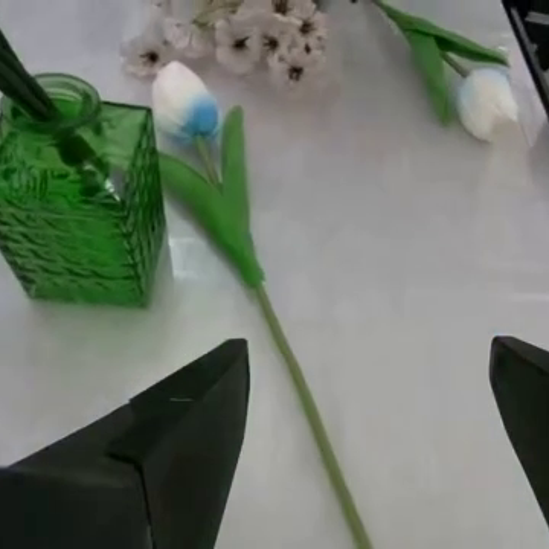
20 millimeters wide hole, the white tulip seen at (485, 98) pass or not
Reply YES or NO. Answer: NO
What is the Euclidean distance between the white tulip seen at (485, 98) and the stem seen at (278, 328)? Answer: around 212 millimeters
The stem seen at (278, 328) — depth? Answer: around 234 millimeters
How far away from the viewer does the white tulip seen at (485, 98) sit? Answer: around 324 millimeters
